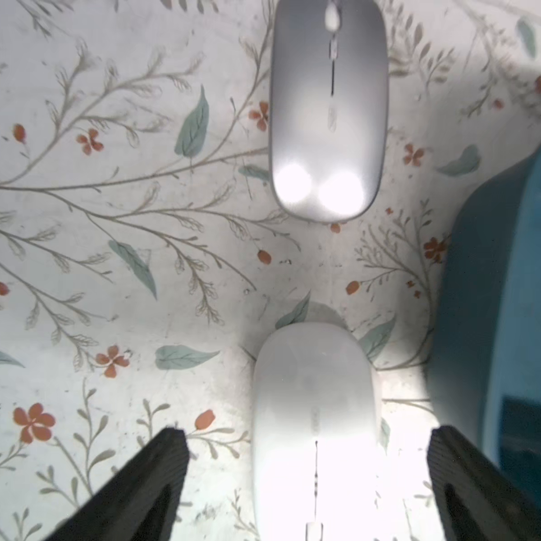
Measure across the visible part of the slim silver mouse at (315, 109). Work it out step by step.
Real size: about 5.5 cm
Edges: (271, 109), (387, 111)
Size in pixels = sqrt((387 - 271)^2 + (111 - 109)^2) = 116 px
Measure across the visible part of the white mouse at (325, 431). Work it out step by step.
Real size: about 5.6 cm
Edges: (253, 431), (378, 431)
Size in pixels = 378 - 253 = 125 px
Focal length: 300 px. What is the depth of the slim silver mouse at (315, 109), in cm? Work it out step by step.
Distance from the camera = focal length * real size / size in pixels = 300 * 5.5 / 116 = 14.2 cm
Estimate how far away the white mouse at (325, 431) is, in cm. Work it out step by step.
Distance from the camera = focal length * real size / size in pixels = 300 * 5.6 / 125 = 13.4 cm
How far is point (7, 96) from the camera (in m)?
0.148
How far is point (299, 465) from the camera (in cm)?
13.1
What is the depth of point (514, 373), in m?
0.167
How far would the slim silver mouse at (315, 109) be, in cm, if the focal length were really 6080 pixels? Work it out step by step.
Distance from the camera = focal length * real size / size in pixels = 6080 * 5.5 / 116 = 288.3 cm
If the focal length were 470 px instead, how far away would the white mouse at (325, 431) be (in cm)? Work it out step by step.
Distance from the camera = focal length * real size / size in pixels = 470 * 5.6 / 125 = 21.1 cm
